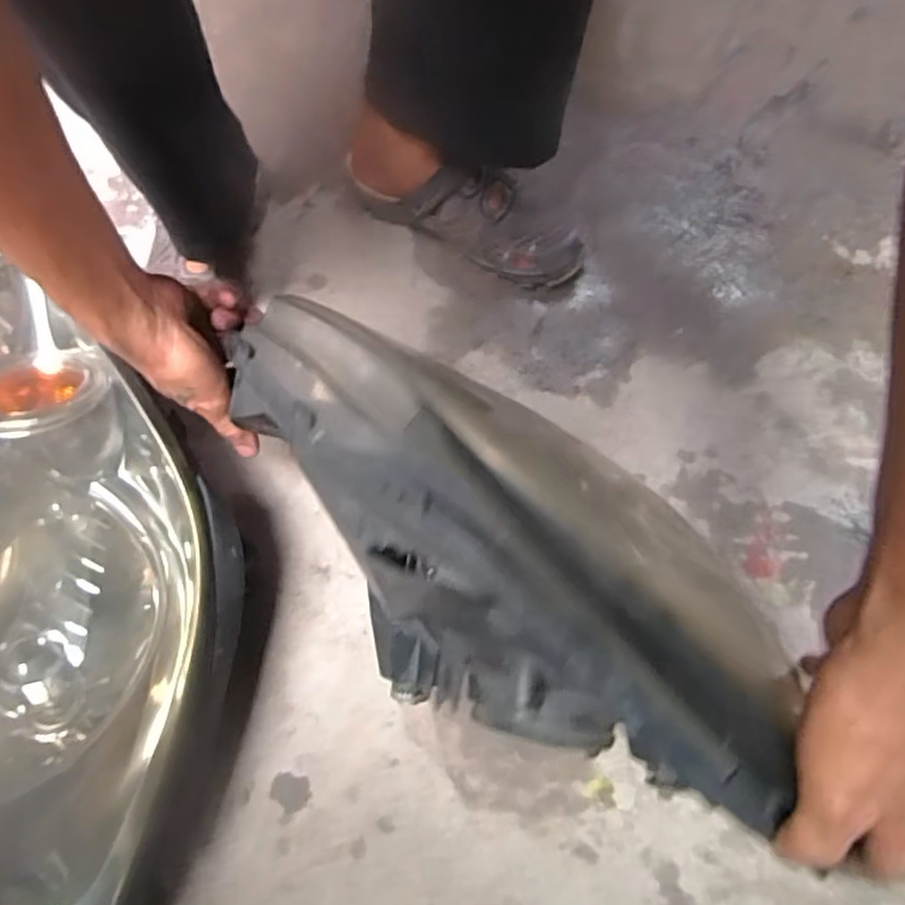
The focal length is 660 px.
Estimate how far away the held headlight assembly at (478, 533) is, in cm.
36.6
